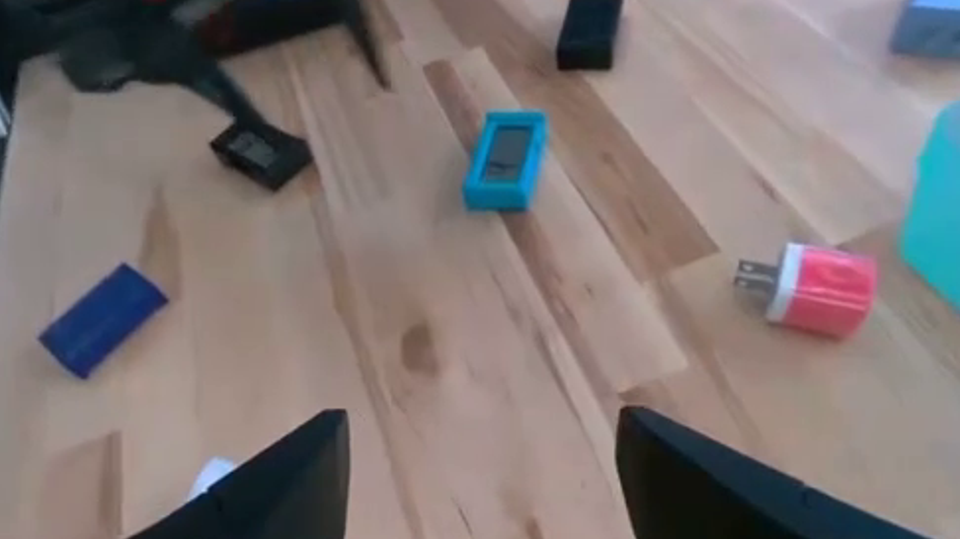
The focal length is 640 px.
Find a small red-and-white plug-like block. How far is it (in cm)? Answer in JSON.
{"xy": [820, 285], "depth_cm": 25.6}
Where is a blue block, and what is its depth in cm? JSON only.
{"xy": [957, 16], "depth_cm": 32.9}
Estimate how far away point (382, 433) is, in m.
0.290
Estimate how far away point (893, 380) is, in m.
0.256
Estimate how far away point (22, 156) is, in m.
0.482
